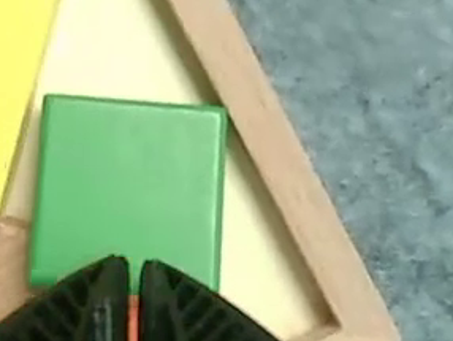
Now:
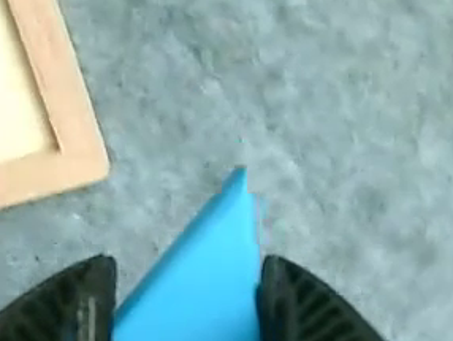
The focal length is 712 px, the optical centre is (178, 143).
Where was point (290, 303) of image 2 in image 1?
on the gripper
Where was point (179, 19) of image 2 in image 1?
[432, 276]
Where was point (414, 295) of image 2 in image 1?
out of view
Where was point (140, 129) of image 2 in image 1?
out of view
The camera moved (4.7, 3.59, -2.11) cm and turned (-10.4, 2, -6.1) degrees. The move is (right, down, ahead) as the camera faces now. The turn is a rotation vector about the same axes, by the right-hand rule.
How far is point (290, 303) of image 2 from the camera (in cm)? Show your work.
Same point in image 1: it moves with the camera, so can't triangulate
Estimated depth ≈ 11.1 cm
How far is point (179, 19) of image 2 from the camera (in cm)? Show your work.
Same point in image 1: (432, 276)
Lens distortion: small
Without the rotation = (432, 276) rotated by (10.4, -2, 6.1) degrees = (391, 169)
Parallax in x = 391 - 179 = 212 px
Pixels from centre = 391 - 178 = 213 px
Depth = (focal length * move right - pixels from centre * move ahead) / parallax = (712 * 4.7 - 213 * (-2.11)) / 212 = (3346.4 - (-449.43)) / 212 = 3795.83 / 212 = 17.9 cm
